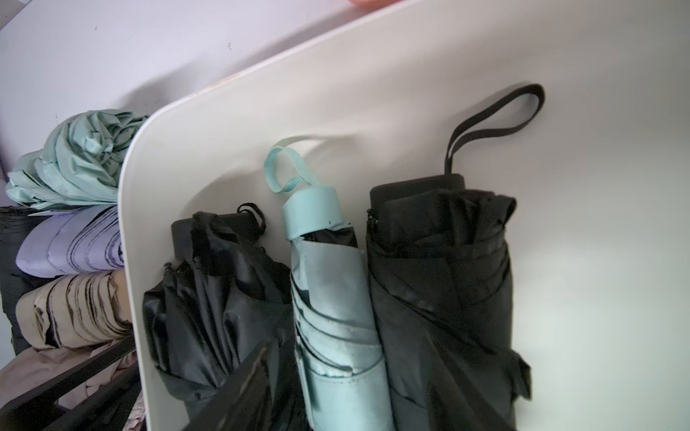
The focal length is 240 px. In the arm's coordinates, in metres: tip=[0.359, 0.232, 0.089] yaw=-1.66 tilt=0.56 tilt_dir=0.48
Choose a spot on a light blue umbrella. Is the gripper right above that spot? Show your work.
Light blue umbrella: pixel (341, 364)
Going straight down, the gripper lands at: (365, 321)
Gap right in the picture ~ -0.010 m
Gap up in the picture ~ -0.018 m
Picture right, in the arm's axes = (cos(yaw), sin(yaw)) = (cos(-1.66), sin(-1.66)) = (-0.089, -0.996)
Picture up, in the arm's axes = (-sin(yaw), cos(yaw)) = (0.996, -0.089)
Move = gap right * picture right + gap up * picture up = -0.010 * (-0.089, -0.996) + (-0.018) * (0.996, -0.089) = (-0.017, 0.012) m
Goal = tip + move = (0.359, 0.232) + (-0.017, 0.012) = (0.342, 0.244) m
Length of the move = sqrt((-0.017)**2 + 0.012**2) = 0.021 m
Lined up (within 0.02 m)? 0.021 >= 0.02, so no
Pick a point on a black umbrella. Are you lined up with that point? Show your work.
Black umbrella: pixel (437, 247)
Going straight down, the gripper lands at: (365, 321)
Gap right in the picture ~ 0.033 m
Gap up in the picture ~ 0.037 m
Picture right, in the arm's axes = (cos(yaw), sin(yaw)) = (cos(-1.66), sin(-1.66)) = (-0.089, -0.996)
Picture up, in the arm's axes = (-sin(yaw), cos(yaw)) = (0.996, -0.089)
Move = gap right * picture right + gap up * picture up = 0.033 * (-0.089, -0.996) + 0.037 * (0.996, -0.089) = (0.034, -0.036) m
Goal = tip + move = (0.359, 0.232) + (0.034, -0.036) = (0.393, 0.196) m
Length of the move = sqrt(0.034**2 + (-0.036)**2) = 0.050 m
Lined up (within 0.02 m)? 0.050 >= 0.02, so no
